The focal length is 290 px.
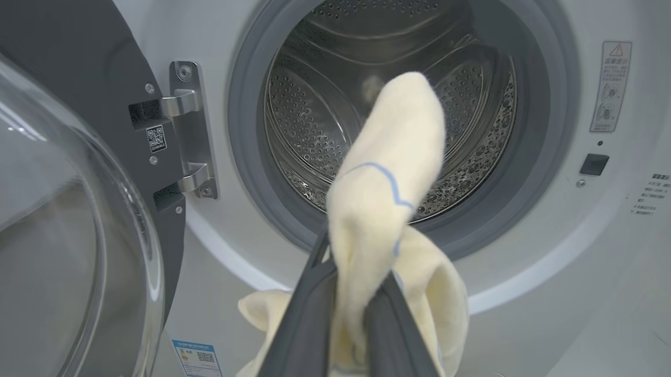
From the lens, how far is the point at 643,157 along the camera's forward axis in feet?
0.841

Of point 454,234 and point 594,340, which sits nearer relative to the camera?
point 454,234

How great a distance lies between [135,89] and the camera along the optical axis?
201mm

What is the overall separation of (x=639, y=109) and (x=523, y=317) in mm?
273

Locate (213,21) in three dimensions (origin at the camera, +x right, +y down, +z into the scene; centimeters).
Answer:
(-9.3, -12.8, 21.8)

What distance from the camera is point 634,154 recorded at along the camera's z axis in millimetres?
260

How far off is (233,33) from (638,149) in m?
0.384

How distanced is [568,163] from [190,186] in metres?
0.372

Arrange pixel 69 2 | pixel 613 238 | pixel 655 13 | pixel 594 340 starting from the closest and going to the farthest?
pixel 69 2 → pixel 655 13 → pixel 613 238 → pixel 594 340

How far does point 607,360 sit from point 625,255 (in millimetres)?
472

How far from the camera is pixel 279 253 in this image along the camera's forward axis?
333 mm

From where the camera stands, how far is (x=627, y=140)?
261 mm

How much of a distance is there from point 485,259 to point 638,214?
0.535ft

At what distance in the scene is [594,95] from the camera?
0.247 meters

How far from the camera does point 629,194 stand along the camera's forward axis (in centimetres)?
27.2

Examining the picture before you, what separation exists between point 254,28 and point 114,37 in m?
0.092

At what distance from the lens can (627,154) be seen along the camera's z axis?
0.266m

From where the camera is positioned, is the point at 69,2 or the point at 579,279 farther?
the point at 579,279

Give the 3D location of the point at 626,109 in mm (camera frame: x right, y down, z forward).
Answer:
(274, -75, 249)

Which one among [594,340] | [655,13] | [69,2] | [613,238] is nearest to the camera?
[69,2]

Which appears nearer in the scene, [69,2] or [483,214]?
[69,2]

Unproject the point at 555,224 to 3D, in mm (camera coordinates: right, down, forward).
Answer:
(250, 41, 314)

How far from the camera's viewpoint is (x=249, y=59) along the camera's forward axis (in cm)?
23.2
